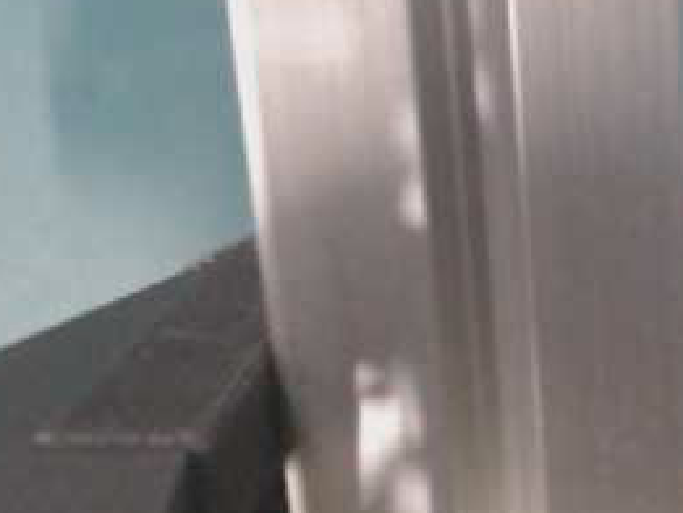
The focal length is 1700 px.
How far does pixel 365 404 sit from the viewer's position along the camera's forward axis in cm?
11.5

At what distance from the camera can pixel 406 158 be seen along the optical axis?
4.32 inches

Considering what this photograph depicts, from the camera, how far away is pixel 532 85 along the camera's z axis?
109 mm

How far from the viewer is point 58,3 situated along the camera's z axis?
168 mm

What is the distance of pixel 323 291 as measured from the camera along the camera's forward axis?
11.3cm

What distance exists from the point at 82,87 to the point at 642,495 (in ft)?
0.260

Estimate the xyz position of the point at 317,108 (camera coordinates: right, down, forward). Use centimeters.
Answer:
(-0.2, -0.9, 11.0)

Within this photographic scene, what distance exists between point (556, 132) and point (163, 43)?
2.69 inches

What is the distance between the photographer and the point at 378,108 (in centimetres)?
10.9

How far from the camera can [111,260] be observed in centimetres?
17.9

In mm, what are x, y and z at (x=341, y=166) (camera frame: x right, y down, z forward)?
(0, -6, 110)

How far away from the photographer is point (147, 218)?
177mm

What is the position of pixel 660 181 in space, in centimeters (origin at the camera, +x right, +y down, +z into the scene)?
(2.1, -0.5, 11.0)

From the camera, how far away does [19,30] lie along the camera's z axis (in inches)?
6.68
